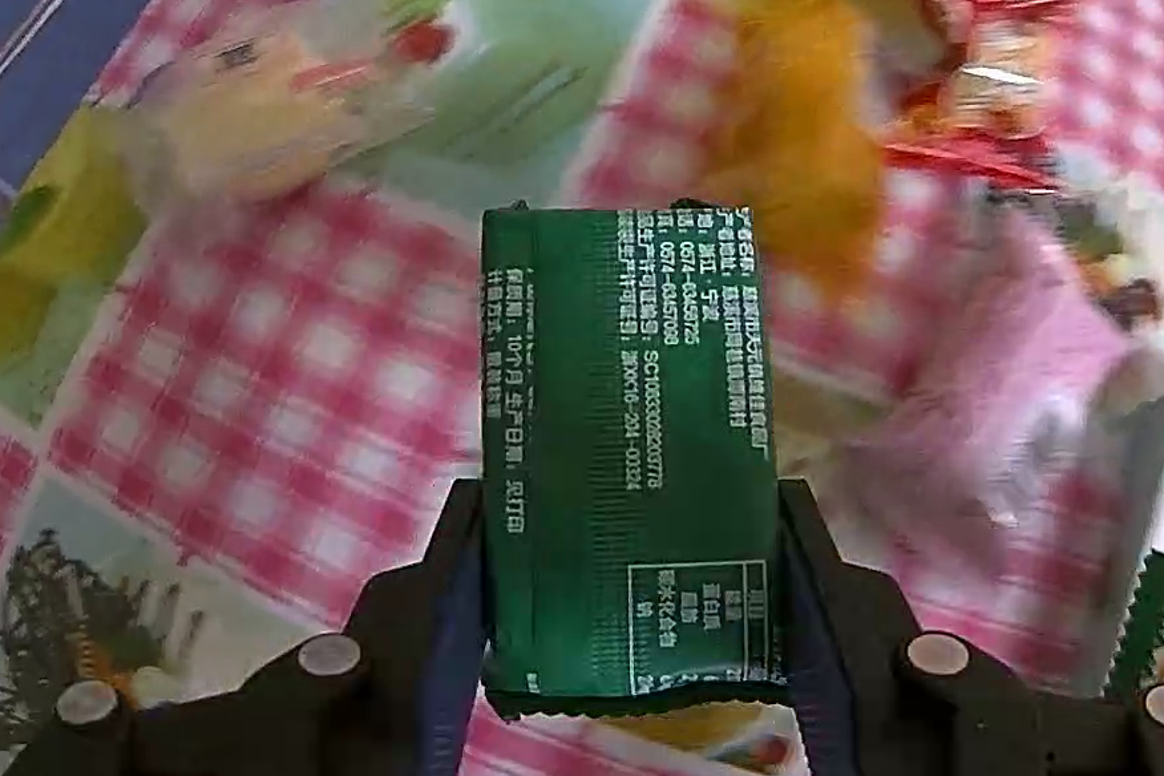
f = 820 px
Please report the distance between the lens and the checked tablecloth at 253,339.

23 centimetres

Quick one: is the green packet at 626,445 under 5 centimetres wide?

yes

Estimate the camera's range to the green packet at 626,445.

11 centimetres

